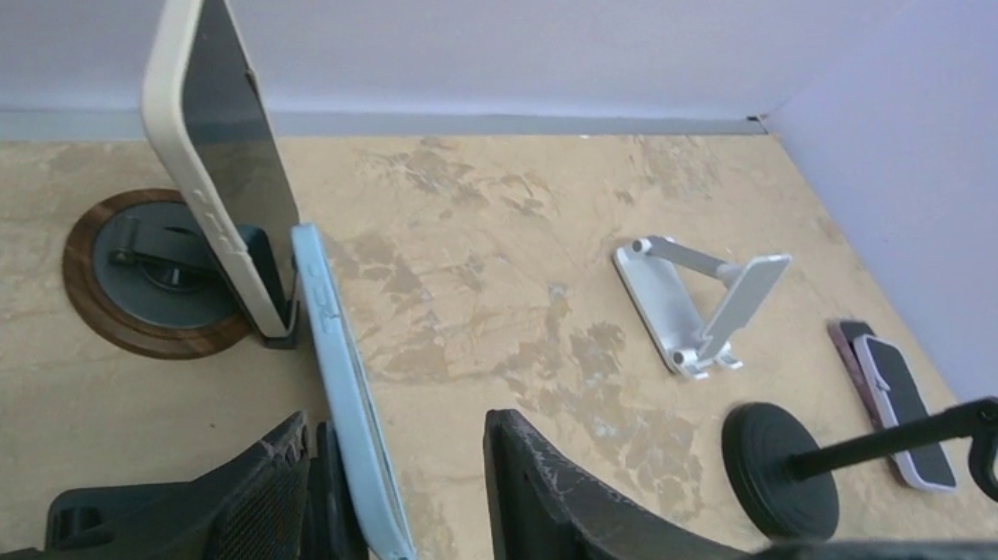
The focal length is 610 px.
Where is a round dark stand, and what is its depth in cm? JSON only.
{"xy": [774, 457], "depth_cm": 44.7}
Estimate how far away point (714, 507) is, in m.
0.416
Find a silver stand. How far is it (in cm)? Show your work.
Pixel: (692, 340)
Endpoints: (686, 374), (703, 254)
Span in the image = √((703 − 686)² + (374 − 254)²) = 121 px
True span ≈ 9.0 cm
Distance from the camera = focal length × true span ÷ span in the image = 610 × 9.0 ÷ 121 = 45.4 cm
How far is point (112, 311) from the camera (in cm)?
26.8
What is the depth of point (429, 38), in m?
0.400
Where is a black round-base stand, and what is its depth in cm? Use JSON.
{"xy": [791, 505], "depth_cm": 43.2}
